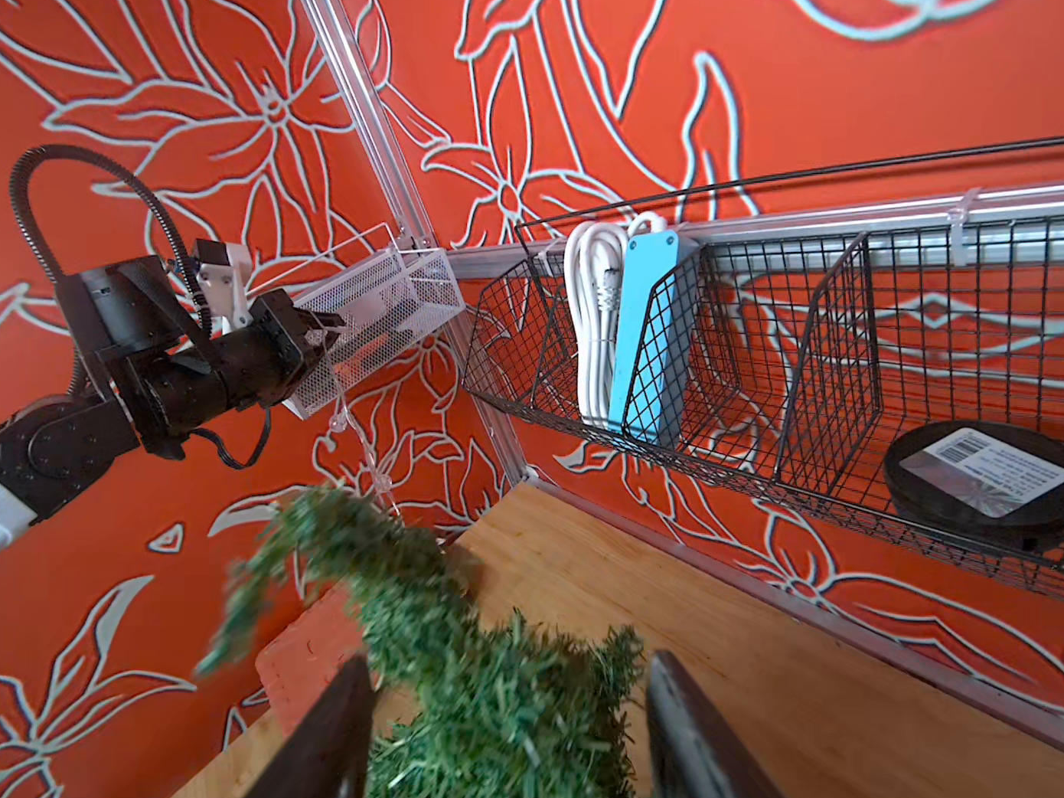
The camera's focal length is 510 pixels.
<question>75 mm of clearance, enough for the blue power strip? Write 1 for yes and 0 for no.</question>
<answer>1</answer>
